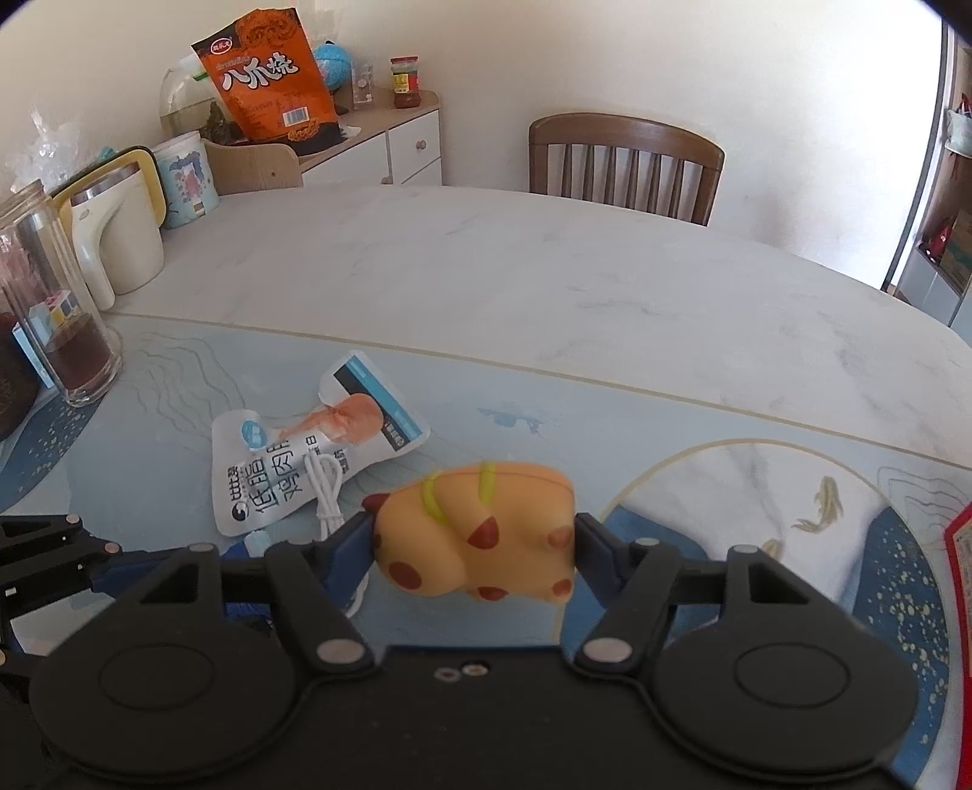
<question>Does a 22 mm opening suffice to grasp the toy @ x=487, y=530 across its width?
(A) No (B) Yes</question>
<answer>(A)</answer>
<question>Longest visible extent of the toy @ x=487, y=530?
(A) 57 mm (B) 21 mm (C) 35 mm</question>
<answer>(A)</answer>
